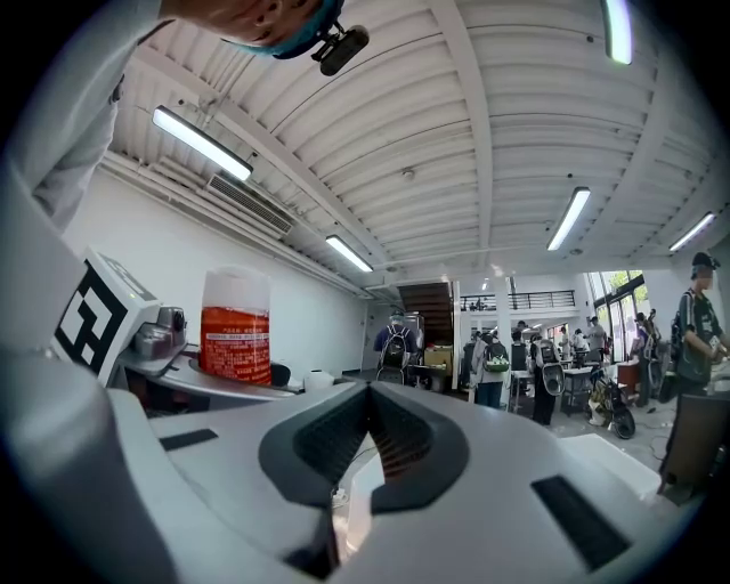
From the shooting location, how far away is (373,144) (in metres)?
1.302

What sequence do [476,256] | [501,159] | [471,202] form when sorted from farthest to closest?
[476,256]
[471,202]
[501,159]

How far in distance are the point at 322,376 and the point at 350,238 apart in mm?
2828

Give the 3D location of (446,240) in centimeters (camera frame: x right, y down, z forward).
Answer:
(129.4, -87.7, 258.9)

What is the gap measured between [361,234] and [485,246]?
6.484ft

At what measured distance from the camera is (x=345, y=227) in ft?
7.899

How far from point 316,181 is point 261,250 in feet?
5.654

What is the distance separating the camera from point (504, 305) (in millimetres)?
2751

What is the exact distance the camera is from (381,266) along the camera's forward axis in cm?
339.8

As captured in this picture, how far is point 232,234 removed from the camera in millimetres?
2268

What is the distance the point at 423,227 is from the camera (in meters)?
2.393

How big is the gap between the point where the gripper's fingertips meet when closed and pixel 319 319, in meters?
4.117

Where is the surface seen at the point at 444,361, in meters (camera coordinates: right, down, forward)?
(1.513, 1.322, 3.086)

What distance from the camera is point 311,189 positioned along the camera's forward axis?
1.710 metres

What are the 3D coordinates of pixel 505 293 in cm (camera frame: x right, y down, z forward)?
(268.1, -0.2, 279.6)

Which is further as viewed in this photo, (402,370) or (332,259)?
(332,259)

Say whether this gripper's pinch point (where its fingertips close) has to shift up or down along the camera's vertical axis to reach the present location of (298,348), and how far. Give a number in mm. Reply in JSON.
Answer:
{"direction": "down", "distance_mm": 1122}

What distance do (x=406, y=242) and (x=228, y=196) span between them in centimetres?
272.6

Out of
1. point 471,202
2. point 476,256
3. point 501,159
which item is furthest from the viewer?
point 476,256

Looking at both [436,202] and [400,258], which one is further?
[400,258]

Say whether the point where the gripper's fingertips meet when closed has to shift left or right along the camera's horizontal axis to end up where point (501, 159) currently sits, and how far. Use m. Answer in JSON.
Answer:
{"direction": "right", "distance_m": 1.318}

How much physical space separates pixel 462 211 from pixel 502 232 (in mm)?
854

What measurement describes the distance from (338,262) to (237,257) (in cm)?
197.9

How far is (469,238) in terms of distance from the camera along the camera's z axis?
8.045ft

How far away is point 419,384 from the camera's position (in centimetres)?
310.8

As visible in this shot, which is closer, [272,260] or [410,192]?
[410,192]

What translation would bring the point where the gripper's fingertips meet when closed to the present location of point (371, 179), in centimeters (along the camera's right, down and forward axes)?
(5.2, -132.6, 159.9)
